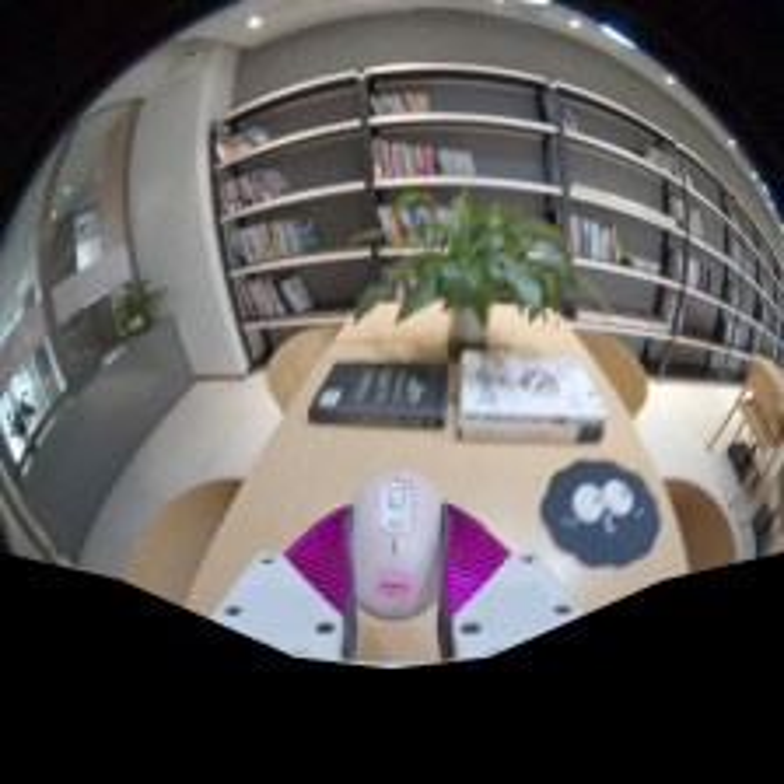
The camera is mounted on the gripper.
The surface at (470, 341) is 59 millimetres above the table.
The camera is 357 millimetres above the table.
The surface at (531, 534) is 0 millimetres above the table.
